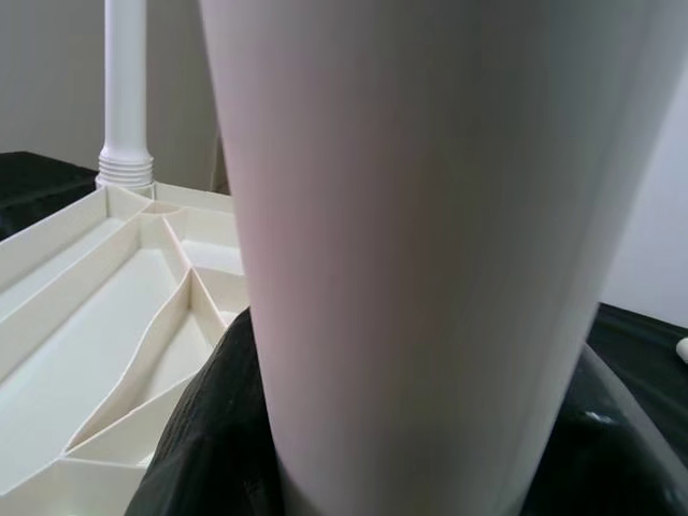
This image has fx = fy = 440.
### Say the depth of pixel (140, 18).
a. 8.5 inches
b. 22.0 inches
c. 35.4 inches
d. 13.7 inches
d.

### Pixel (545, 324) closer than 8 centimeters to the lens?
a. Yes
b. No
a.

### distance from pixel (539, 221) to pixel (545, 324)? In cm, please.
1.5 centimeters

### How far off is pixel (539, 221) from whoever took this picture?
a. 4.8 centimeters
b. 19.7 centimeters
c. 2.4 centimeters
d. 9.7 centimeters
a.

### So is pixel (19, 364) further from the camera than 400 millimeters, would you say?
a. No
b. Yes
a.

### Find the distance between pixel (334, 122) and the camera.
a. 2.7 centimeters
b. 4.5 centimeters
b.

